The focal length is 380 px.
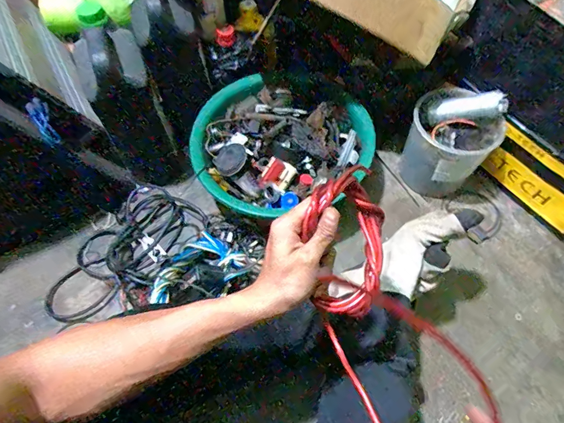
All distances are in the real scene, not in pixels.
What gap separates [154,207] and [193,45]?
1.126 feet

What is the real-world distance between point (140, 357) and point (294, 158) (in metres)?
0.482

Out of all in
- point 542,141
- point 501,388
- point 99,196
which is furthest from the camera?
point 99,196

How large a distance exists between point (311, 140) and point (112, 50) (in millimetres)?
383

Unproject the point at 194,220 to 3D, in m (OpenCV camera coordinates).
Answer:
(-0.186, 0.019, 0.806)

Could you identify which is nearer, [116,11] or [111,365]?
[111,365]

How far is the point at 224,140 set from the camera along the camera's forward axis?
2.599ft

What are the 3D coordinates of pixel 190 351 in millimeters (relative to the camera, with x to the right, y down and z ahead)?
(-87, 133, 359)

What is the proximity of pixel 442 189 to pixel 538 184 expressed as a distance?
18.8 centimetres

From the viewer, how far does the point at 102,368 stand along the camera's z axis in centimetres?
34.2

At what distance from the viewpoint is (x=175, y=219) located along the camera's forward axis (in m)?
0.798

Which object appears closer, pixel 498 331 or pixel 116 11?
pixel 498 331

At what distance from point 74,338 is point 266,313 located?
7.01 inches

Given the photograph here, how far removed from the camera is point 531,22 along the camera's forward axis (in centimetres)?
65.5

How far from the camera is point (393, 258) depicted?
55.1cm

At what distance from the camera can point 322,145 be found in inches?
29.27

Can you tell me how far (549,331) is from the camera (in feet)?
2.064

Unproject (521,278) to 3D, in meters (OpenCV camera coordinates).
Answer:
(0.437, 0.122, 0.689)

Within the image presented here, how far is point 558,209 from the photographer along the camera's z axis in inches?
29.26

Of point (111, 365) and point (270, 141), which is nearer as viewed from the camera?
point (111, 365)

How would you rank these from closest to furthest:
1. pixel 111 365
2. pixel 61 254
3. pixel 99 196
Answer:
pixel 111 365
pixel 61 254
pixel 99 196

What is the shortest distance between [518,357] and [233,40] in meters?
0.801

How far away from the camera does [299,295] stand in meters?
0.360
